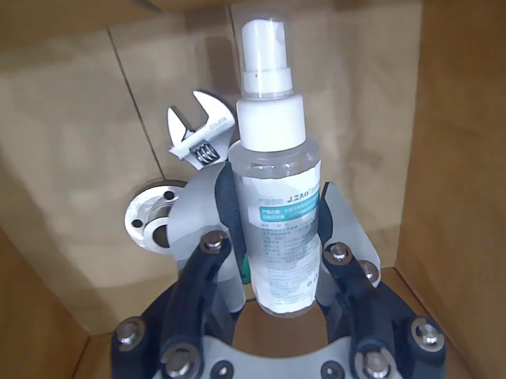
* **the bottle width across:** 3.5 cm
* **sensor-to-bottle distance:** 10.2 cm
